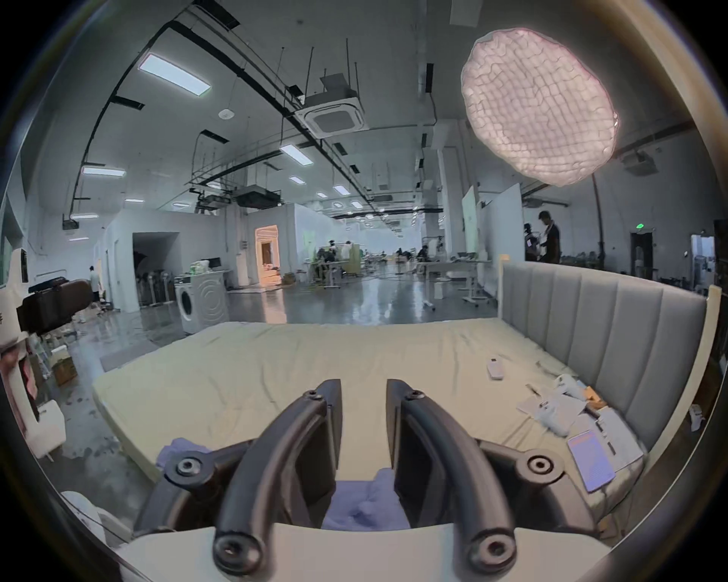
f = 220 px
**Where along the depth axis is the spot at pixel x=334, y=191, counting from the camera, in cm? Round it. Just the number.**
769

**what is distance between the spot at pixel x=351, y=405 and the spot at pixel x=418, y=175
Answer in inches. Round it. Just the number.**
340

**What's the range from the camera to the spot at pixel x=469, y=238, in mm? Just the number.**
4002

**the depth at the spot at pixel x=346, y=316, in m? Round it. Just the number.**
3.35

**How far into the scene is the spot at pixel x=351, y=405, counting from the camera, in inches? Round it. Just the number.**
22

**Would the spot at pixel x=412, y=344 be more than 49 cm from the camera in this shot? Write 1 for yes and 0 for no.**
1

